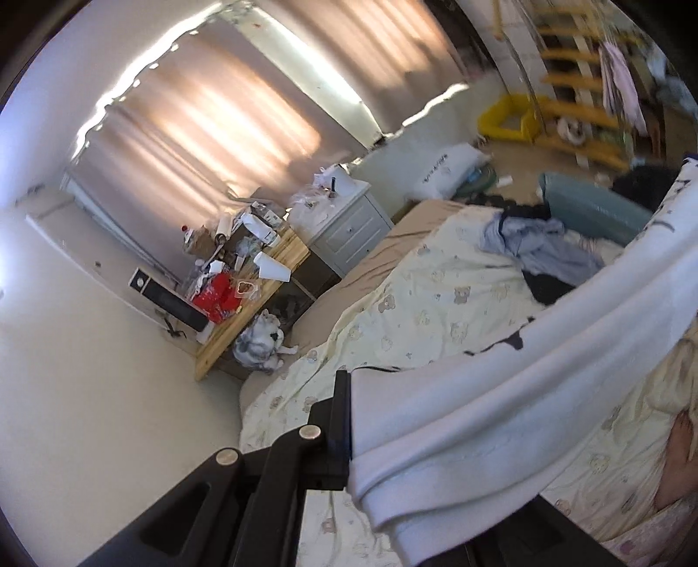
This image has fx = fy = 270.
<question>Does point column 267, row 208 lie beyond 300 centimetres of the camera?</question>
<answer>nope</answer>
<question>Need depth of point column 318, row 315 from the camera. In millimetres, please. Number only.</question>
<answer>1155</answer>
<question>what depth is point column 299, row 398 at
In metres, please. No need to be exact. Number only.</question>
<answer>0.95</answer>
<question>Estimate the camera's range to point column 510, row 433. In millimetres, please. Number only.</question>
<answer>67</answer>
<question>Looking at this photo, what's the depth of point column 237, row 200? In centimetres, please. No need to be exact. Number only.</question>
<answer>146</answer>
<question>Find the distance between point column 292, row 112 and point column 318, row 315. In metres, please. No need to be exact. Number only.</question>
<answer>1.27</answer>
